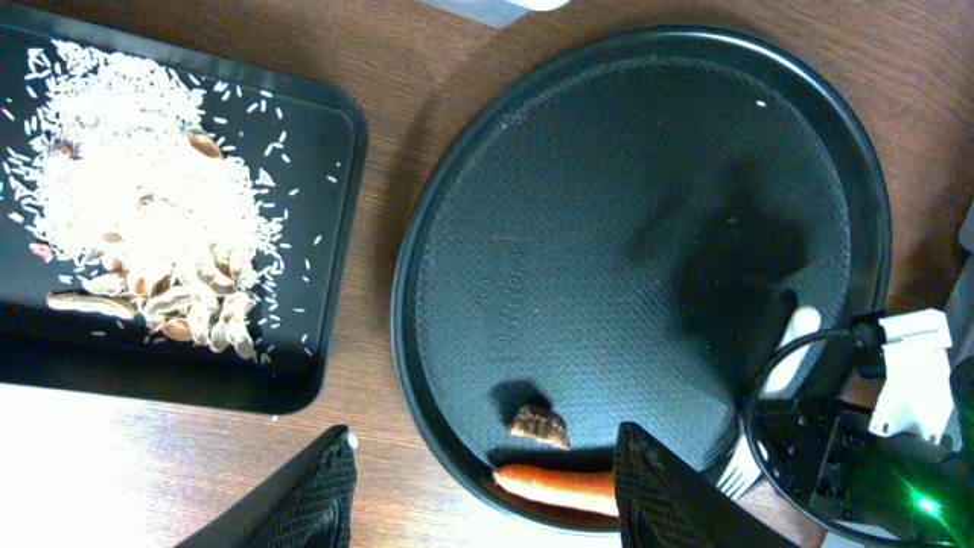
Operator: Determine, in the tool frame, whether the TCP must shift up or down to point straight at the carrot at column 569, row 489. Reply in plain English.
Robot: To aim directly at the carrot at column 569, row 489, the end effector must shift, in its own frame, down.
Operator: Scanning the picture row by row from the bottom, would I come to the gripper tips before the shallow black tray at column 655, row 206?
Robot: Yes.
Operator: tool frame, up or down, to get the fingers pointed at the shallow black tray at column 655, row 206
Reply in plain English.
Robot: In the tool frame, pointing straight at the shallow black tray at column 655, row 206 requires the gripper to move down.
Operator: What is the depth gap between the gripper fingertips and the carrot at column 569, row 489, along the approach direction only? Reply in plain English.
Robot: Measured along the approach axis, the fingertips are short of the carrot at column 569, row 489 by 18.3 centimetres.
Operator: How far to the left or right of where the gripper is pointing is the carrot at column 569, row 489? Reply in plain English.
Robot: Centering the tool tip on the carrot at column 569, row 489 calls for a sideways translation of 6.0 centimetres right.
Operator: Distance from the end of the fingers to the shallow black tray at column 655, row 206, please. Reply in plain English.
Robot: Measured from the fingertips, the shallow black tray at column 655, row 206 is 27.6 centimetres away.
